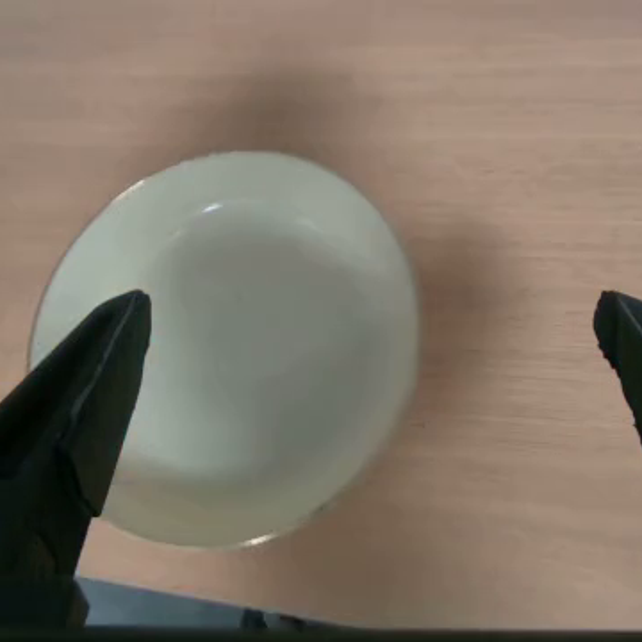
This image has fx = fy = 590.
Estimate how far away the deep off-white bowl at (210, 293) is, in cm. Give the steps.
Actual size ≈ 14.9 cm
Edge pixels: (153, 175), (315, 511)
Apparent size = √((315 − 153)² + (511 − 175)²) = 373 px
Distance = focal length × actual size / apparent size = 590 × 14.9 / 373 = 23.6 cm
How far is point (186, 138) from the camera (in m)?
0.285
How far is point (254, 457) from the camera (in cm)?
22.0
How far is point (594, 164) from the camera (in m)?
0.246
